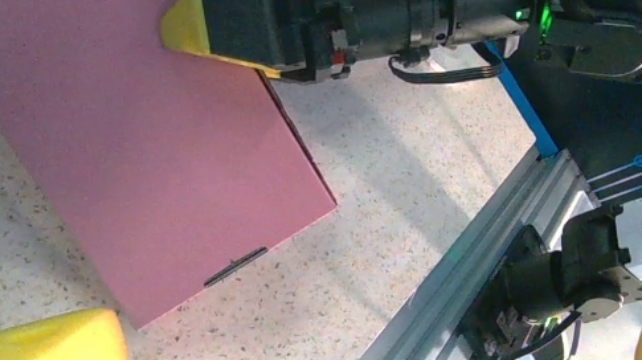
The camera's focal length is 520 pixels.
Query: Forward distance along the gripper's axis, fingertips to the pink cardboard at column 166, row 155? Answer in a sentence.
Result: The forward offset of the pink cardboard at column 166, row 155 from the gripper's fingertips along the gripper's axis is 17.2 cm.
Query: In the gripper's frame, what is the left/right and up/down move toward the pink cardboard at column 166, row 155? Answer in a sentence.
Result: To center the pink cardboard at column 166, row 155 on the tool axis, the gripper moves 11.3 cm left and 5.3 cm down.
